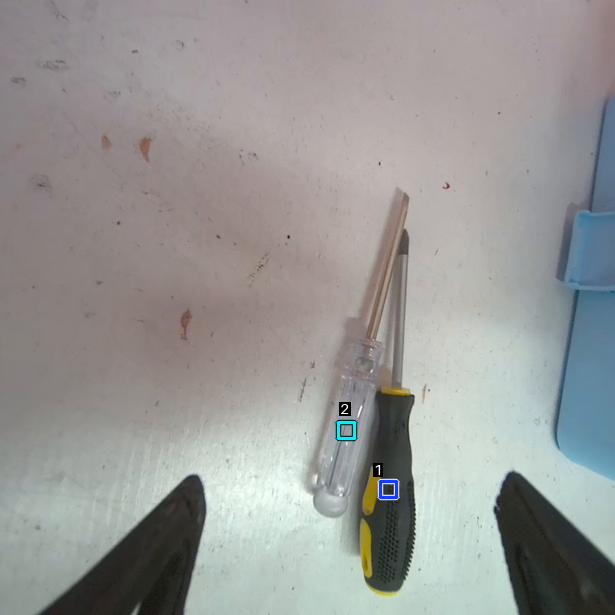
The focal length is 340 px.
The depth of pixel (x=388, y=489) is 6.1 inches.
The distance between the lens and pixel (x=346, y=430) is 6.2 inches.
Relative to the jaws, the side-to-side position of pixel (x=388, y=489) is 0.8 inches to the right.
